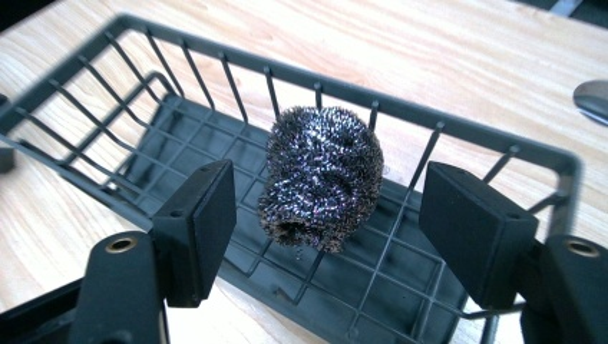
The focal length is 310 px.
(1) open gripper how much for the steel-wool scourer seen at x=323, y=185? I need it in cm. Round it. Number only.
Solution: 5
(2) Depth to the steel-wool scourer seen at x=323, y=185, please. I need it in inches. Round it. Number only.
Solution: 5
